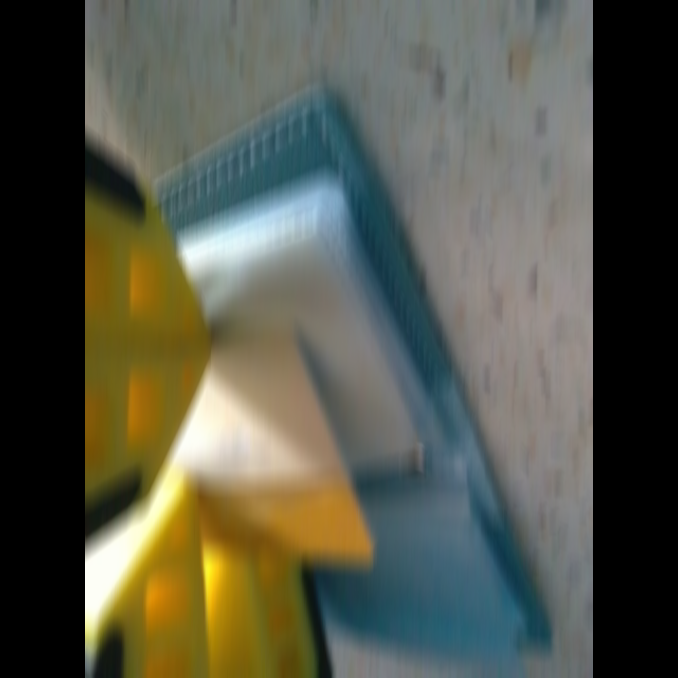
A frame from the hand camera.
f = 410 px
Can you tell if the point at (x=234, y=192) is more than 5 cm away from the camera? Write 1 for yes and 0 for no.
1
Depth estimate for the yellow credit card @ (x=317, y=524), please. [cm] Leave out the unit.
9.5
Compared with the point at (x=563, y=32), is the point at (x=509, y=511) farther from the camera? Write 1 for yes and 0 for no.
1
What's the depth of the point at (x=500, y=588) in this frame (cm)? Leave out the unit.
11.3
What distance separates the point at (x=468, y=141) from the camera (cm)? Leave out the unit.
6.5
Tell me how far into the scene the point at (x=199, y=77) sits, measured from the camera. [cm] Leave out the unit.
7.4
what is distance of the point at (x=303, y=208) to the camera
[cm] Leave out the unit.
7.2
